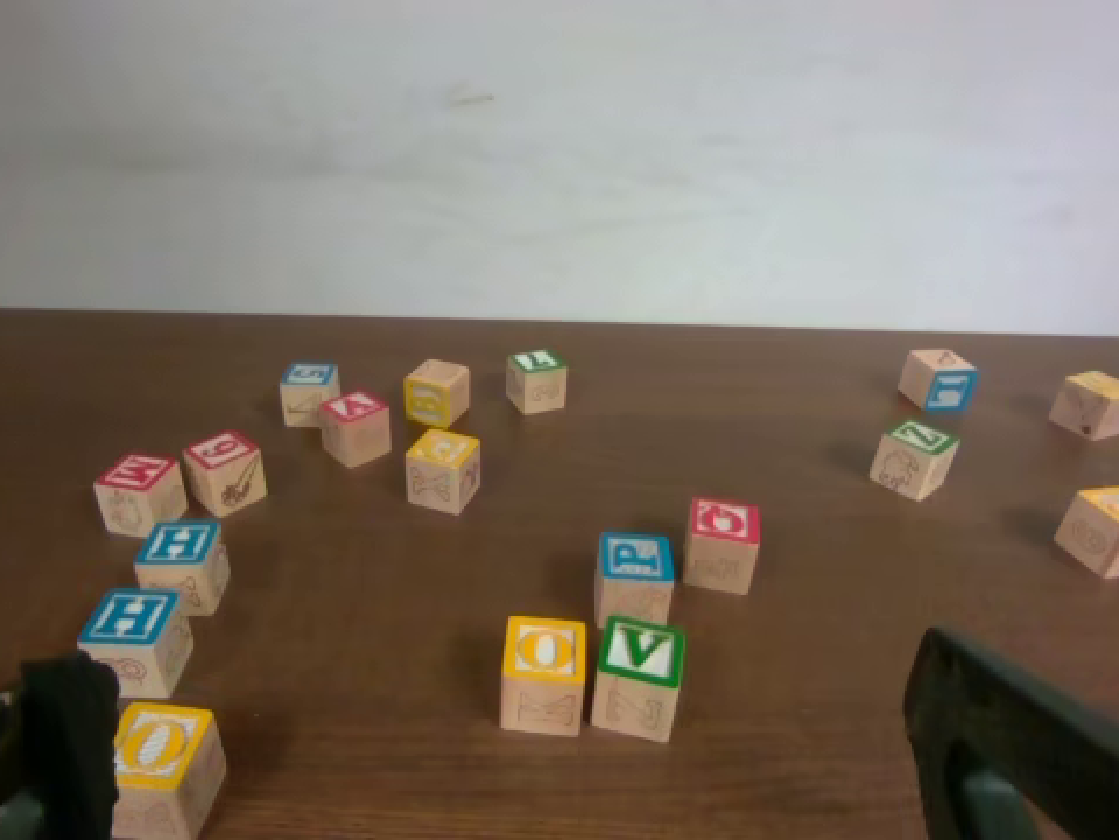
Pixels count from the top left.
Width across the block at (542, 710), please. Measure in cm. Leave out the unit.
2.8

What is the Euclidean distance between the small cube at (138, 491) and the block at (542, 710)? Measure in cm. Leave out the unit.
21.8

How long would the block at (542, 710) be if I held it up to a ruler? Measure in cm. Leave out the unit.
4.1

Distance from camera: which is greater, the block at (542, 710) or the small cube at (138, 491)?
small cube

